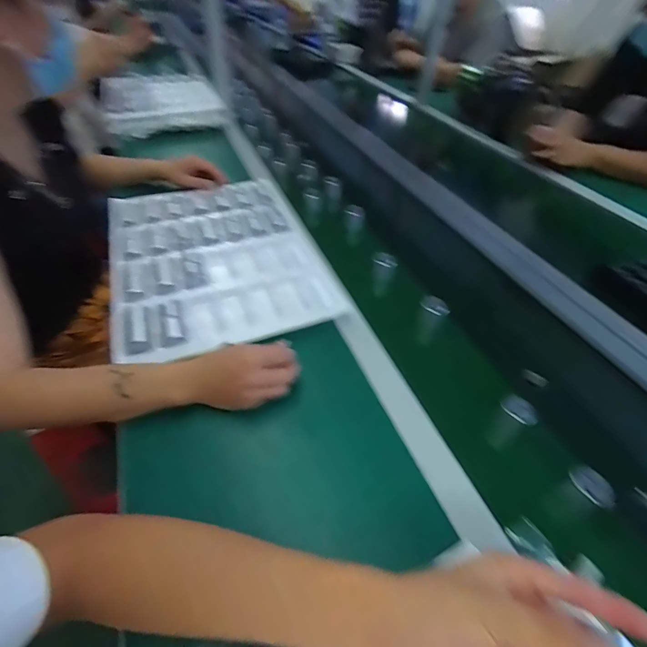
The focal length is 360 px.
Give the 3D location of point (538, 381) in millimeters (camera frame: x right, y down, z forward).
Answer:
(277, 74, 469)

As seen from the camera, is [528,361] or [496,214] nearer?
[528,361]

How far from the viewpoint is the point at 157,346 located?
47.0 cm

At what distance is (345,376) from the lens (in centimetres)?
48.3

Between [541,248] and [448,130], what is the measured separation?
587 millimetres

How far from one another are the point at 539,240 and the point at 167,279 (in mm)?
1334

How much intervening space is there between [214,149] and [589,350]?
1.045 meters

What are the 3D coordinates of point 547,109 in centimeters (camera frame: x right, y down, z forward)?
(68.4, -65.2, 110.9)

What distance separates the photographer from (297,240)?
0.651 m

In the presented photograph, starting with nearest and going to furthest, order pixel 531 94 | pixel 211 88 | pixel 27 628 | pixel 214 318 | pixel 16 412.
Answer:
pixel 27 628
pixel 16 412
pixel 214 318
pixel 531 94
pixel 211 88

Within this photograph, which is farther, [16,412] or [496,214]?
[496,214]

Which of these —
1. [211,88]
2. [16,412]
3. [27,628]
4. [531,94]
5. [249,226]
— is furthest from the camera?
[211,88]

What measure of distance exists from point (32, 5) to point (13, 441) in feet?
4.243

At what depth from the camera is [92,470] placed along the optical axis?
789 mm

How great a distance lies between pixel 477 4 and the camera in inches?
53.84

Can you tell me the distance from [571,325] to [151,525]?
0.619 metres

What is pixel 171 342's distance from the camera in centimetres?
47.5

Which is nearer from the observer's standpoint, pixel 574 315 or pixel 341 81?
pixel 574 315

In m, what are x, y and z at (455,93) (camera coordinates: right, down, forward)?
(0.465, -0.810, 1.282)

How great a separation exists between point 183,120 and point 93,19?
1.286 metres

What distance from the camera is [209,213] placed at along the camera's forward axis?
2.304 feet

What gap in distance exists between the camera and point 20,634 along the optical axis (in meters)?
0.234

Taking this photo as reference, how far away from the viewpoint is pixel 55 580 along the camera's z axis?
9.91 inches
